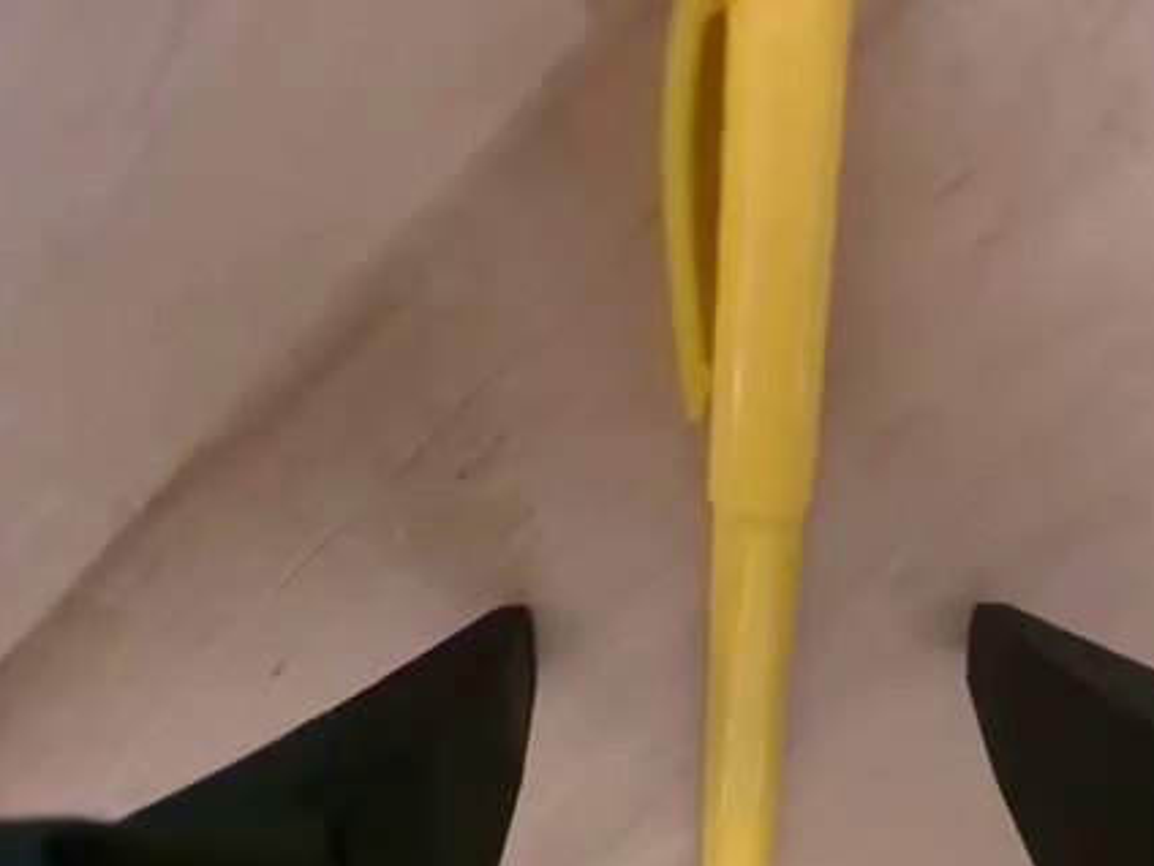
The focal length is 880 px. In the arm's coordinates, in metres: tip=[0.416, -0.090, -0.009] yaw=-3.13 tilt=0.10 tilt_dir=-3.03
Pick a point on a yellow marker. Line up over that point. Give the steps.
Yellow marker: at (755, 464)
Where the gripper would land: (760, 651)
Gap right in the image ≈ -0.003 m
Gap up in the image ≈ 0.027 m
Image right, in the arm's axes = (cos(yaw), sin(yaw)) = (cos(-3.13), sin(-3.13)) = (-1.000, -0.012)
Image up, in the arm's axes = (-sin(yaw), cos(yaw)) = (0.012, -1.000)
Move = gap right × image right + gap up × image up = -0.003 × (-1.000, -0.012) + 0.027 × (0.012, -1.000) = (0.003, -0.027) m
Goal = tip + move = (0.416, -0.090) + (0.003, -0.027) = (0.419, -0.117) m
Length of the move = √(0.003² + (-0.027)²) = 0.027 m
Lined up before the move (within 0.02 m)? 0.027 ≥ 0.02, so no
